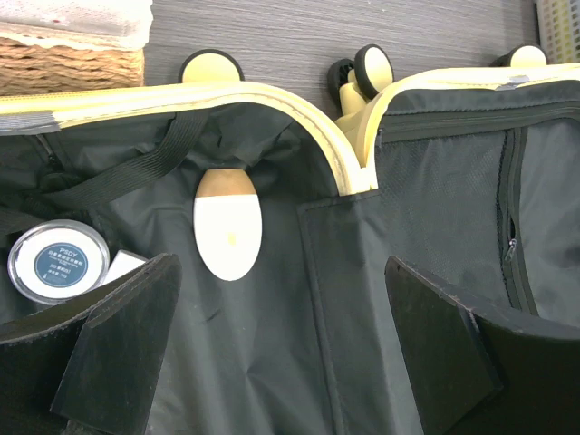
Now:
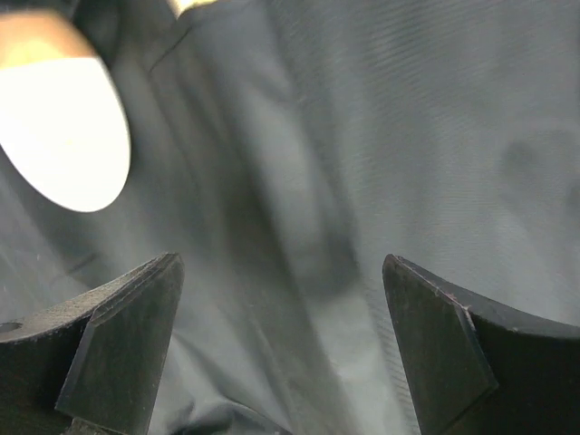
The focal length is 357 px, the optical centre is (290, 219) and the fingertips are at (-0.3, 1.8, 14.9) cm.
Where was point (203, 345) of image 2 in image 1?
[274, 387]
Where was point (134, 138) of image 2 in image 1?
[263, 241]
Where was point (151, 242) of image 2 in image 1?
[257, 308]
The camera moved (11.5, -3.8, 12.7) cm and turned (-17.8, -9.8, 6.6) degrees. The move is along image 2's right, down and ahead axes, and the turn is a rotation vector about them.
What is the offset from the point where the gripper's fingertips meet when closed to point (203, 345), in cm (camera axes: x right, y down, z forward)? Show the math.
In image 1: (274, 387)
Lens distortion: small
Without the rotation = (274, 387) rotated by (17.8, 9.8, -6.6) degrees = (346, 264)
Parallax in x = 346 - 203 = 143 px
Pixels from centre = 346 - 290 = 56 px
Depth = (focal length * move right - pixels from centre * move ahead) / parallax = (357 * 11.5 - 56 * 12.7) / 143 = (4105.5 - 711.2) / 143 = 3394.3 / 143 = 23.7 cm
Right of the camera = (x - centre x) * depth / focal length = (203 - 290) * 23.7 / 357 = -5.8 cm
Down from the camera = (y - centre y) * depth / focal length = (345 - 219) * 23.7 / 357 = 8.4 cm
From the fingertips = (right, down, depth) - fingertips = (-5.8, 8.4, 23.7) - (-0.3, 1.8, 14.9) = (-5.5, 6.6, 8.8) cm
Between the fingers? no
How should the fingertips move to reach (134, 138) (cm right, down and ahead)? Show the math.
In image 1: (263, 241)
Lens distortion: small
Without the rotation = (263, 241) rotated by (17.8, 9.8, -6.6) degrees = (321, 128)
Parallax in x = 321 - 134 = 187 px
Pixels from centre = 321 - 290 = 31 px
Depth = (focal length * move right - pixels from centre * move ahead) / parallax = (357 * 11.5 - 31 * 12.7) / 187 = (4105.5 - 393.7) / 187 = 3711.8 / 187 = 19.8 cm
Right of the camera = (x - centre x) * depth / focal length = (134 - 290) * 19.8 / 357 = -8.7 cm
Down from the camera = (y - centre y) * depth / focal length = (138 - 219) * 19.8 / 357 = -4.5 cm
From the fingertips = (right, down, depth) - fingertips = (-8.7, -4.5, 19.8) - (-0.3, 1.8, 14.9) = (-8.4, -6.3, 4.9) cm
Between the fingers? no
